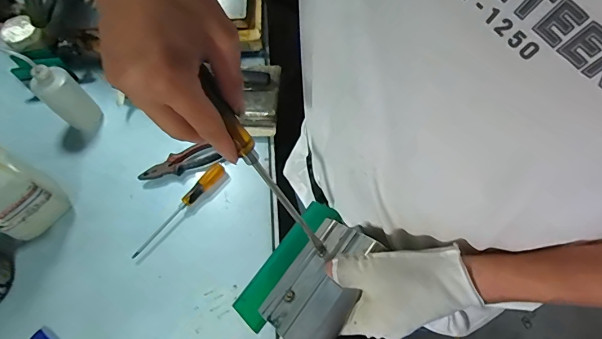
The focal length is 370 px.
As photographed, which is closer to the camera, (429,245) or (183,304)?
(429,245)

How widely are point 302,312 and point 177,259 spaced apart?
18.20 inches

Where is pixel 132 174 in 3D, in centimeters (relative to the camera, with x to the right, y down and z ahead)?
(-37.0, 1.0, 81.8)

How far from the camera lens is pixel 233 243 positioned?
74.9cm

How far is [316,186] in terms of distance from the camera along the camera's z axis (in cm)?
44.7

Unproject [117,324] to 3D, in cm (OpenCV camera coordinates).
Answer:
(-33.3, 28.1, 68.6)

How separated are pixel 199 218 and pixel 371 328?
0.52 meters

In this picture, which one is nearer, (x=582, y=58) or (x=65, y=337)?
(x=582, y=58)

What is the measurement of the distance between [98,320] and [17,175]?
29.4cm

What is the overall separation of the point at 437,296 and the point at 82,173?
31.69 inches

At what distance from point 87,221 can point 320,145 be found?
2.015ft

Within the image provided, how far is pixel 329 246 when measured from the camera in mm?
383

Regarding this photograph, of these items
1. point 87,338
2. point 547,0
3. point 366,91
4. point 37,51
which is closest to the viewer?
point 547,0

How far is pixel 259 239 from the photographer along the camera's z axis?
74.6cm

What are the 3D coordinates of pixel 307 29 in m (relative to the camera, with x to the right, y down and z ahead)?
(0.006, -0.124, 0.320)

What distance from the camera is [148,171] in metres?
0.80

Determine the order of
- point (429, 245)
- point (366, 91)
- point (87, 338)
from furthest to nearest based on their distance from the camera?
point (87, 338) → point (429, 245) → point (366, 91)

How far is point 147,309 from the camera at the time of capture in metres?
0.70

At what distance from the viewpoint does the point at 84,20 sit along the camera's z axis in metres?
1.17

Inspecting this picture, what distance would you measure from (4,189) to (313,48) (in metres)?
0.61

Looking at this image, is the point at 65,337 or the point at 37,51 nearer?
the point at 65,337

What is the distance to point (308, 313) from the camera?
0.34 m

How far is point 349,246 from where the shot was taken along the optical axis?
36.1cm
